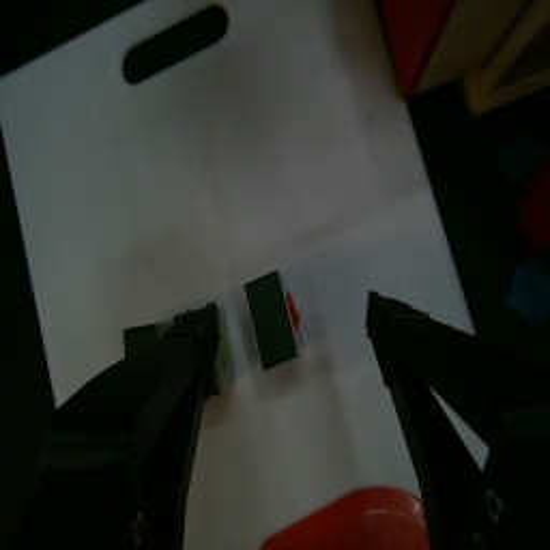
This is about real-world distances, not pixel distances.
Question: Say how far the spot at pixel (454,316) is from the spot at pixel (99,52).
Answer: 0.269 metres

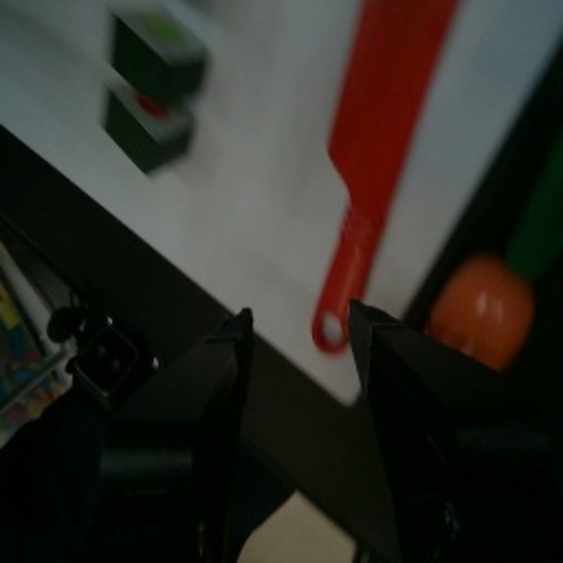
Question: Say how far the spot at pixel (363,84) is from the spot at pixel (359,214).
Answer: 0.048 metres

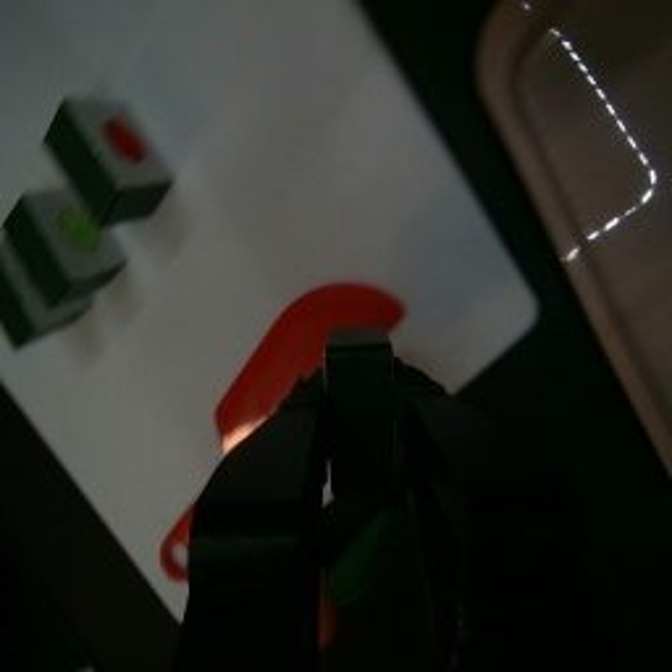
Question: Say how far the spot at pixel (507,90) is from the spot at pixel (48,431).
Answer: 0.292 metres

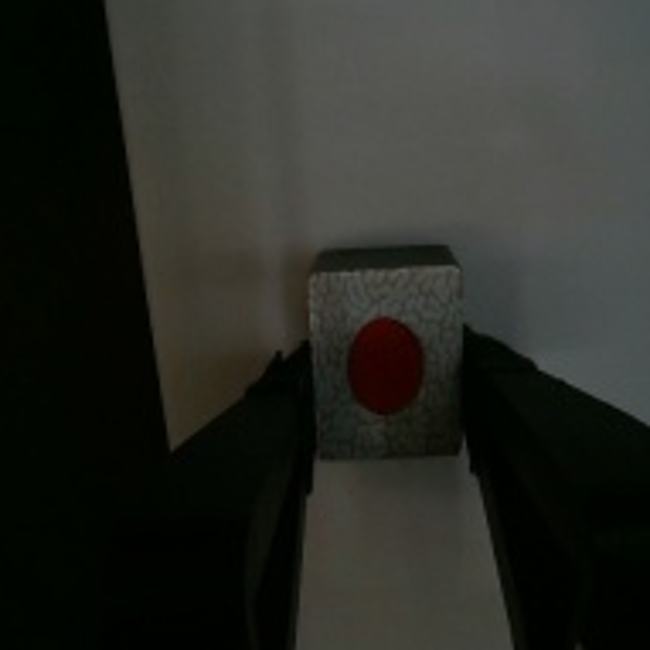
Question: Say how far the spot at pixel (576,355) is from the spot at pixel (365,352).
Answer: 0.062 metres

